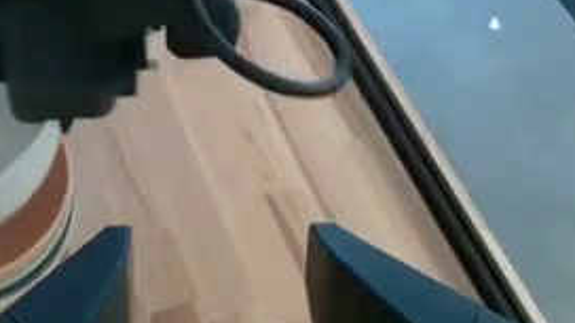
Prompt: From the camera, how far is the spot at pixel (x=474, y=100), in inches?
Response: 74.5

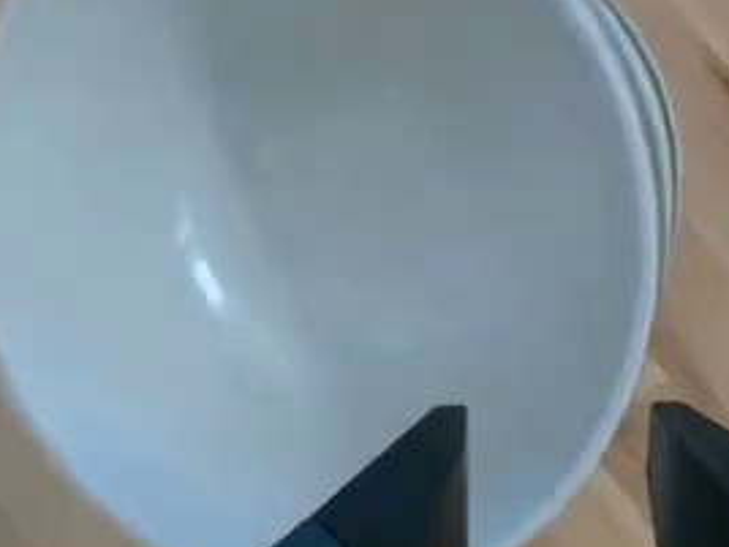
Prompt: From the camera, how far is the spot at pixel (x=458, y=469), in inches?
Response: 3.5

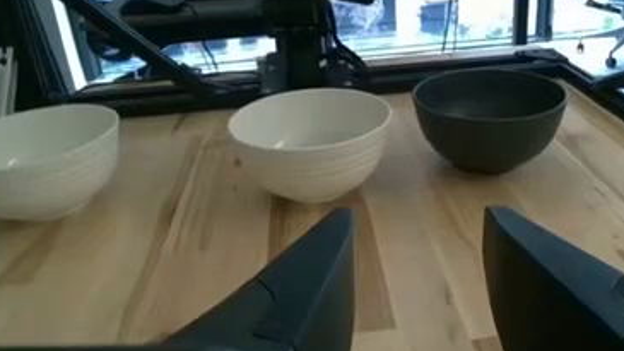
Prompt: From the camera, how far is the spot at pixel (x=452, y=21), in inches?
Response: 129.7

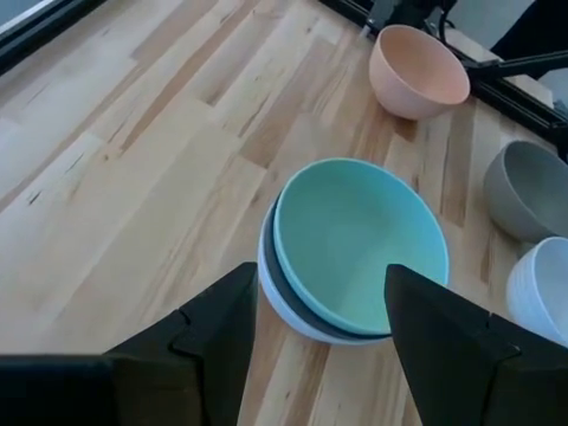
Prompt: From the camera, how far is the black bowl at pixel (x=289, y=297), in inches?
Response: 11.0

